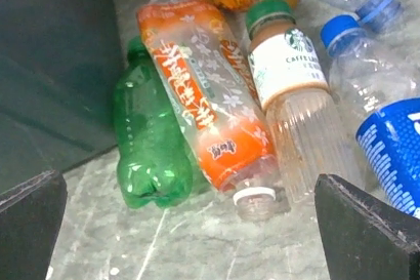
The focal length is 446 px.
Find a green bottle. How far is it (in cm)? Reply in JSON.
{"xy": [150, 136], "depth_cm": 36.3}
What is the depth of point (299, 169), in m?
0.300
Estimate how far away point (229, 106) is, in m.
0.337
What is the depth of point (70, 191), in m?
0.445
